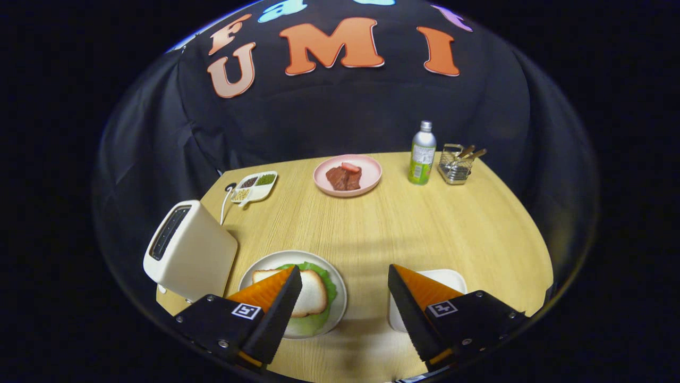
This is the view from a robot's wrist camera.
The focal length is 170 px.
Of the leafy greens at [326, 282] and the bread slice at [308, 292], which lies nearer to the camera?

The bread slice.

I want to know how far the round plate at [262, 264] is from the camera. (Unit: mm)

About 289 mm.

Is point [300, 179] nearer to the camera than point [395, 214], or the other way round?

Point [395, 214].

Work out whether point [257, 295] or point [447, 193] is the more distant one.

Point [447, 193].

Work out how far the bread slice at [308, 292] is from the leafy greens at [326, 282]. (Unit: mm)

About 44 mm.

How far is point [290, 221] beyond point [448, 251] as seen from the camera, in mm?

About 120 mm.

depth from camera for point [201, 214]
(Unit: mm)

About 237 mm.

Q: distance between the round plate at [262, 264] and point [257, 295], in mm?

About 237 mm.

